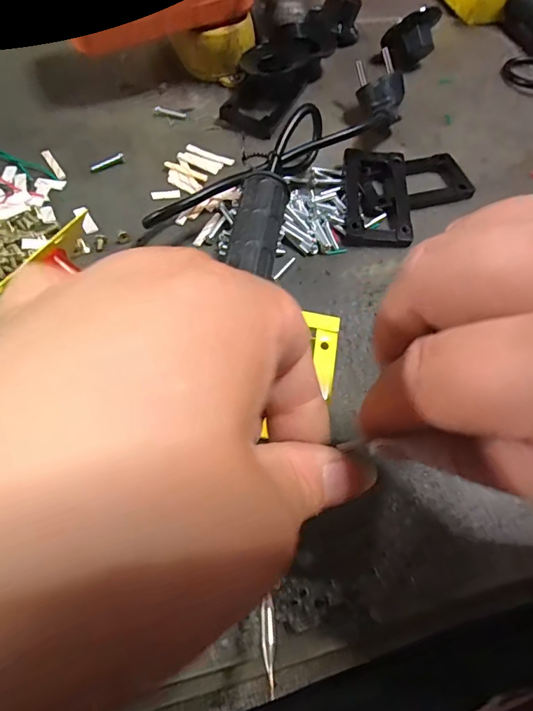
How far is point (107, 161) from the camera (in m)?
0.291
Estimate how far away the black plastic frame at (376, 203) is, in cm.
28.6
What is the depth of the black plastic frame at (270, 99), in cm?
33.0
